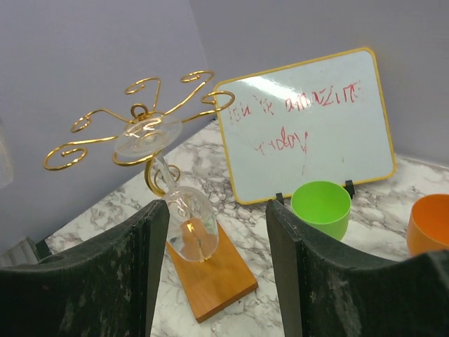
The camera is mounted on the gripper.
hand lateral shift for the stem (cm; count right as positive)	-6.2
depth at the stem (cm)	29.6
